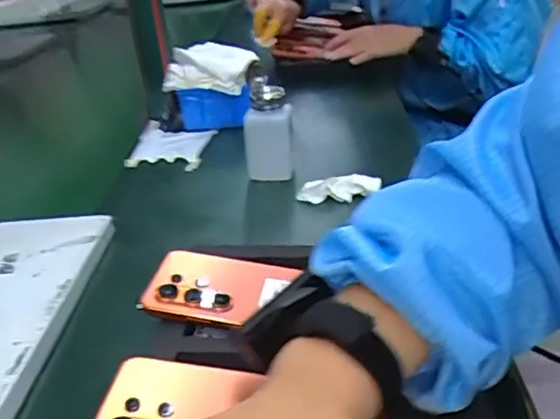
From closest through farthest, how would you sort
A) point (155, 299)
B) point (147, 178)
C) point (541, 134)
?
point (541, 134), point (155, 299), point (147, 178)

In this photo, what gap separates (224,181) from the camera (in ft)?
2.379

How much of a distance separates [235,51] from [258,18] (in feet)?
1.077

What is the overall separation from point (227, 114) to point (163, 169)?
0.488 feet

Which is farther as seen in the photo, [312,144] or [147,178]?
[312,144]

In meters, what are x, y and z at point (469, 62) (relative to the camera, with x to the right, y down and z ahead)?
(0.342, -0.265, 1.045)

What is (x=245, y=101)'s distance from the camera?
81.9cm

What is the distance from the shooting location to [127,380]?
35.5 cm

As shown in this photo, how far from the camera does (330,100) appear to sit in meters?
0.949

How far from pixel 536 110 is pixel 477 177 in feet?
0.176

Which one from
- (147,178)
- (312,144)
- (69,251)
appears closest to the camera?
(69,251)

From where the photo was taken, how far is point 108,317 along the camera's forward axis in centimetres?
53.2

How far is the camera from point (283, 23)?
3.911 ft

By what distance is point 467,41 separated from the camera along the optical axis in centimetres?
103.3

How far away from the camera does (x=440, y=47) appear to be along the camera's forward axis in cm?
104.6

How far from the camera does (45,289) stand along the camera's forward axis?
0.485 metres

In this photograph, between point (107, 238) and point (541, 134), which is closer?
point (541, 134)

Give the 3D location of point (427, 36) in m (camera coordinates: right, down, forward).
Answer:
(0.273, -0.320, 1.071)

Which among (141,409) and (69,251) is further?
(69,251)

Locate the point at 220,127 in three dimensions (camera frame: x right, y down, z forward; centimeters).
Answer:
(-8.7, -11.9, 84.2)

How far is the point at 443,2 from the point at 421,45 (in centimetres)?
12.9

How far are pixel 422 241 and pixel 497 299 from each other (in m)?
0.051

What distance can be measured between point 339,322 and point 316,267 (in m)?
0.049
